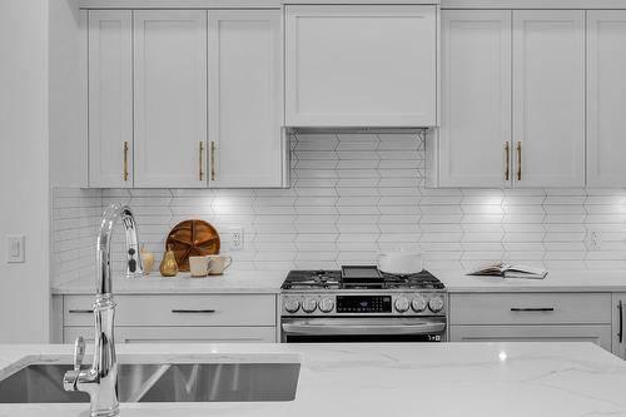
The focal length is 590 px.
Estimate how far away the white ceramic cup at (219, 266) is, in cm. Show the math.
Endpoints: (208, 264), (231, 264)
Real size ≈ 12.9 cm
Size in pixels = 231 - 208 = 23 px
Depth = focal length · real size / size in pixels = 590 · 12.9 / 23 = 330.9 cm
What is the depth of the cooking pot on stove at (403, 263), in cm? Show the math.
Endpoints: (377, 263), (423, 263)
Real size ≈ 24.0 cm
Size in pixels = 423 - 377 = 46 px
Depth = focal length · real size / size in pixels = 590 · 24.0 / 46 = 307.8 cm
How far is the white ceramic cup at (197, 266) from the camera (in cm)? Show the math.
Endpoints: (199, 256), (199, 277)
Real size ≈ 11.5 cm
Size in pixels = 277 - 256 = 21 px
Depth = focal length · real size / size in pixels = 590 · 11.5 / 21 = 323.1 cm
